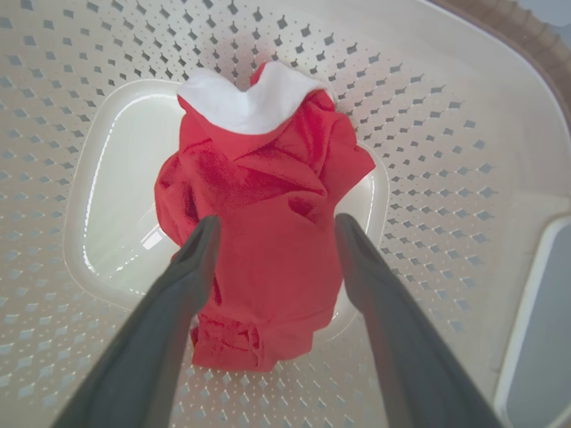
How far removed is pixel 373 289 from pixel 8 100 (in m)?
0.204

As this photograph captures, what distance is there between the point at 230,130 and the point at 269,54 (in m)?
0.053

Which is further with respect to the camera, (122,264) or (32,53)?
(122,264)

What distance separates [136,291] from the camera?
24.9 cm

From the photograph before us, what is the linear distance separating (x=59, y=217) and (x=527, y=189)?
29.8 centimetres

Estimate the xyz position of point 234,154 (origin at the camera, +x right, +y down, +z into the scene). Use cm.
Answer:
(-3.1, -3.6, 17.5)

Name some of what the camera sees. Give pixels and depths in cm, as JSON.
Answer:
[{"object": "red clothes", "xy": [262, 179], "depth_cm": 18.8}, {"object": "basket", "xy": [499, 148], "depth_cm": 15.0}]

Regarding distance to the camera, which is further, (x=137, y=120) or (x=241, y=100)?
(x=137, y=120)

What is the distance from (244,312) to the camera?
0.614 ft

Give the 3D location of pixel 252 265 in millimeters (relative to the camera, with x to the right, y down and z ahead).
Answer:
(-21, 33, 187)

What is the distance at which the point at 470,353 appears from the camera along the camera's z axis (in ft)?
0.500

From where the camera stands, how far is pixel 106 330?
20.6cm

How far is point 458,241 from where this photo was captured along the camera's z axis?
0.592 feet

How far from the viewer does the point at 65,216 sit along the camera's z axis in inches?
8.60

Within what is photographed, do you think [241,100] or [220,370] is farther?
[220,370]

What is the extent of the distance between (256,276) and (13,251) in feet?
0.503

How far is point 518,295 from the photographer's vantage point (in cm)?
14.0

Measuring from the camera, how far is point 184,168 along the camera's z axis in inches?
7.39
